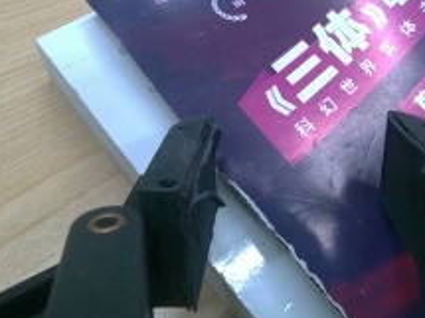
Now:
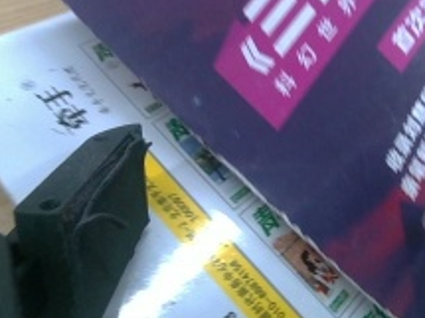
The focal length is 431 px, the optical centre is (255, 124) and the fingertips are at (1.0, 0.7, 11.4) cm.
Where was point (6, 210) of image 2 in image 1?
[101, 158]
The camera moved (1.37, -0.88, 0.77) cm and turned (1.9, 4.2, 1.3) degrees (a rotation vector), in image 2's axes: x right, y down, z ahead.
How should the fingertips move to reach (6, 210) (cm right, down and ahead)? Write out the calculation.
In image 1: (101, 158)
Lens distortion: small
With the camera's turn undone = (101, 158) rotated by (-1.9, -4.2, -1.3) degrees = (65, 178)
Shift in x = 65 - 6 = 59 px
Pixels from centre = 65 - 255 = -190 px
Depth = (focal length × move right - pixels from centre × move ahead) / shift = (431 × 1.37 - (-190) × 0.77) / 59 = (590.47 - (-146.3)) / 59 = 736.77 / 59 = 12.5 cm
Right of the camera = (x - centre x) × depth / focal length = (6 - 255) × 12.5 / 431 = -7.2 cm
Down from the camera = (y - centre y) × depth / focal length = (210 - 124) × 12.5 / 431 = 2.5 cm
From the fingertips = (right, down, depth) - fingertips = (-7.2, 2.5, 12.5) - (1.0, 0.7, 11.4) = (-8.2, 1.8, 1.1) cm
If I closed now, would that point be between the fingertips? no
